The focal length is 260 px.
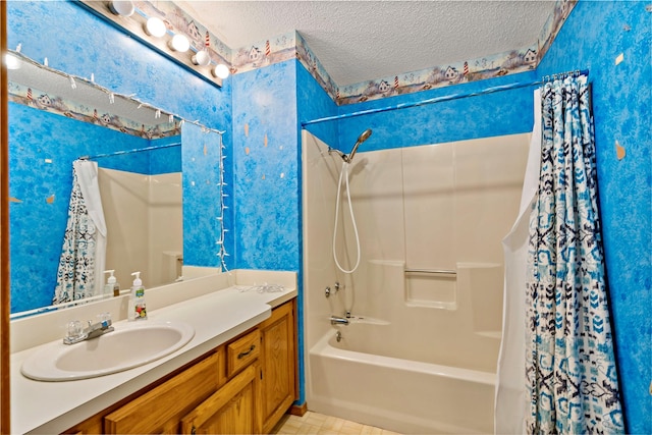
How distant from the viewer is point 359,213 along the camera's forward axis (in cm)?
247

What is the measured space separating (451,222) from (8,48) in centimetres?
259

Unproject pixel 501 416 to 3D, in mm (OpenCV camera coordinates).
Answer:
(827, 935, 1244)

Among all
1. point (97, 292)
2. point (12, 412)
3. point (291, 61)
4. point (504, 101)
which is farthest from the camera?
point (504, 101)

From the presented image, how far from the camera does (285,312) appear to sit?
1635 mm

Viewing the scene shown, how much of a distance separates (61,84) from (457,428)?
252 centimetres

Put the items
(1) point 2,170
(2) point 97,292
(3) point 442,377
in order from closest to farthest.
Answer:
(1) point 2,170 → (2) point 97,292 → (3) point 442,377

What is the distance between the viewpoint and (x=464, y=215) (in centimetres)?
213

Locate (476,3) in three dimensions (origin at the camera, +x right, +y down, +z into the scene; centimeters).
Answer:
(92, -131, 162)

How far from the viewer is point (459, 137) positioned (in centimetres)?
227

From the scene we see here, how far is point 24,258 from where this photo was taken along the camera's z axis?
3.21 ft

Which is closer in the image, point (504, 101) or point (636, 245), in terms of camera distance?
point (636, 245)

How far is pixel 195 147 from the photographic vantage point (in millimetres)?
1722

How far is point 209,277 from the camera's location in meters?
1.73

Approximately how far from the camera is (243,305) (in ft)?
4.70

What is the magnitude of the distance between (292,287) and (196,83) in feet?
4.94

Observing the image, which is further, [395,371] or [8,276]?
[395,371]

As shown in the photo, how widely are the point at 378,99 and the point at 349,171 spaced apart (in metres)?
0.75

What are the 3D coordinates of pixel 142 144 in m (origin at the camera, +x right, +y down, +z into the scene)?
(-0.97, -0.39, 1.40)

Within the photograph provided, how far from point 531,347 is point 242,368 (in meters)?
1.31

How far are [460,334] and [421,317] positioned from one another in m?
0.30

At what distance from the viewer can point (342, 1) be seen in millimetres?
1567

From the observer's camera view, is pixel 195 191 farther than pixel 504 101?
No
